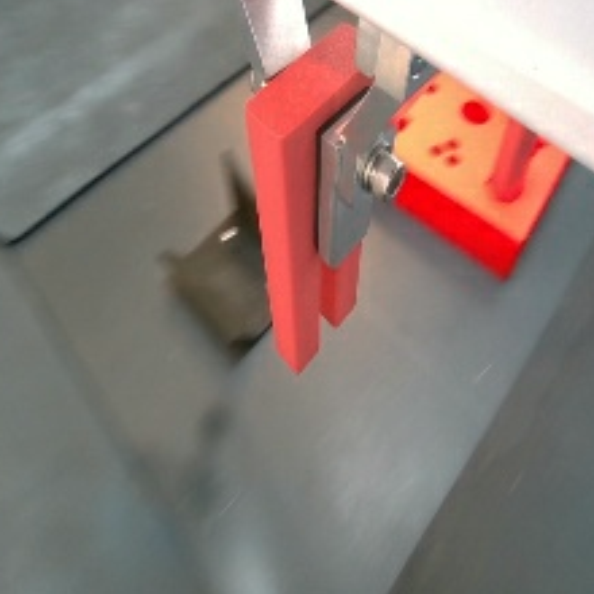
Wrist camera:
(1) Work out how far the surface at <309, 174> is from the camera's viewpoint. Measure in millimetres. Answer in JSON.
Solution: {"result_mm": 123}
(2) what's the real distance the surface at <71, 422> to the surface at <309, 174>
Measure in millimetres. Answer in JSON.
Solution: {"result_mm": 342}
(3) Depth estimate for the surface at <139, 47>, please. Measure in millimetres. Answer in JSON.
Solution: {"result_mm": 575}
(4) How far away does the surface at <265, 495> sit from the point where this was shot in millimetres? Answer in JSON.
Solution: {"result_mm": 369}
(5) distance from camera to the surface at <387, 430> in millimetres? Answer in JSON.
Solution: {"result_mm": 389}
